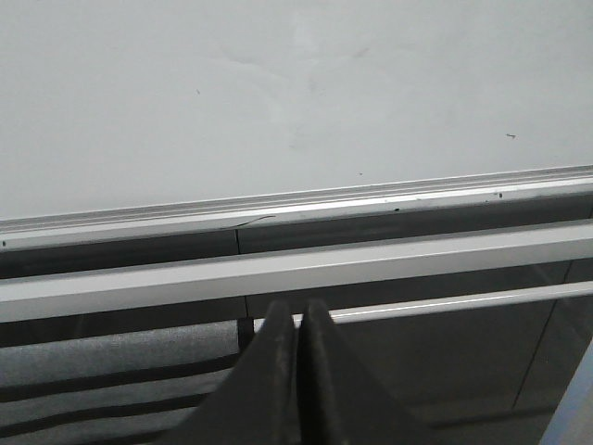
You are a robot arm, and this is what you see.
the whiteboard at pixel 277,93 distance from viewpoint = 21.0 cm
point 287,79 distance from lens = 20.7 cm
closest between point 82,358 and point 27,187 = point 27,187
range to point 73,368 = 29.3 cm
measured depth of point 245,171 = 23.1 cm
